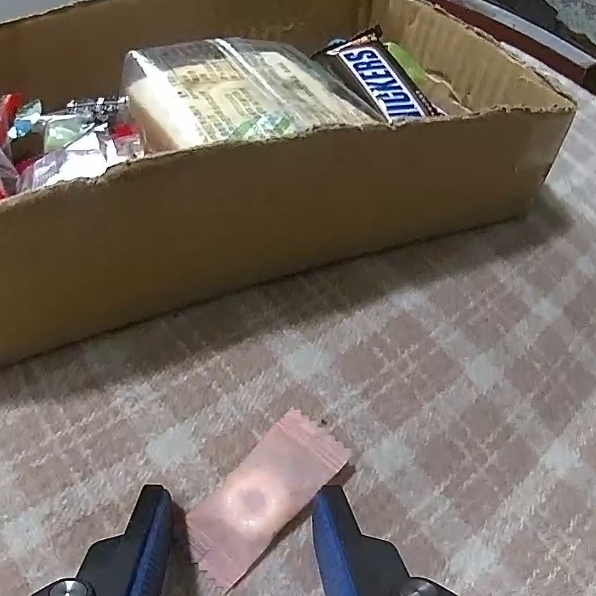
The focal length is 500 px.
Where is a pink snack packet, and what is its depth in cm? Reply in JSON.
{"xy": [232, 528], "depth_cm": 12.4}
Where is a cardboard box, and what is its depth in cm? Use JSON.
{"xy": [26, 274], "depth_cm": 11.7}
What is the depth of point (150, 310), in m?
0.153
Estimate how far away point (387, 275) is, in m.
0.174
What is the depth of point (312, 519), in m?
0.121
